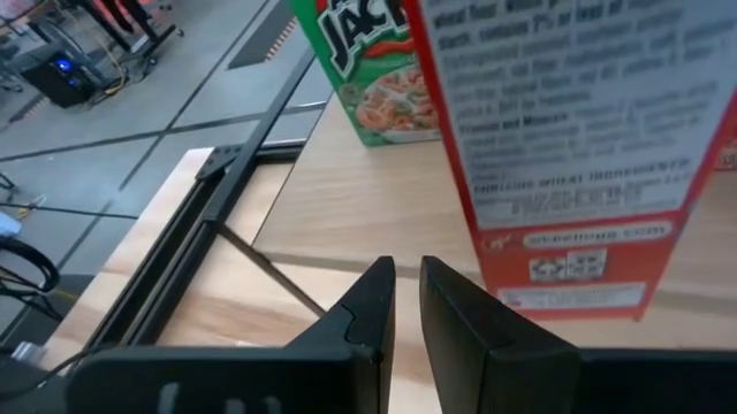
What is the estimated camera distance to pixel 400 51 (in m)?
0.157

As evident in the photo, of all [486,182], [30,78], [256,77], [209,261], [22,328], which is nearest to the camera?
[486,182]

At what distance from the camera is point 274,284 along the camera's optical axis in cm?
37.0

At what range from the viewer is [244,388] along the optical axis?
1.42 inches

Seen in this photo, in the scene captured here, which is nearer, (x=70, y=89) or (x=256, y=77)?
(x=256, y=77)

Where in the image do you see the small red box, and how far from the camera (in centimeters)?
(576, 151), 6.8 centimeters

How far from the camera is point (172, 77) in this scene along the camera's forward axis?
337.8cm

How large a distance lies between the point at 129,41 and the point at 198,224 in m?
4.554

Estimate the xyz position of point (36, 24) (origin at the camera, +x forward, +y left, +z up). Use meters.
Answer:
(3.554, 3.226, 1.787)

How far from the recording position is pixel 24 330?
178.2 cm

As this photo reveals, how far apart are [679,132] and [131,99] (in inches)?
164.96

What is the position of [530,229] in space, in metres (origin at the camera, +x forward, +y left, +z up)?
(0.087, -0.037, -0.004)

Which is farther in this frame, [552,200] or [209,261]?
[209,261]

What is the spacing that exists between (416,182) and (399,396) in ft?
0.554

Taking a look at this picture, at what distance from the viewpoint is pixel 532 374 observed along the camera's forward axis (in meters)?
0.045

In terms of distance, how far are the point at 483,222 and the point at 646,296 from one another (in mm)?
54

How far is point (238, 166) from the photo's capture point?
186 mm

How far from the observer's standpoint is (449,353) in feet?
0.257
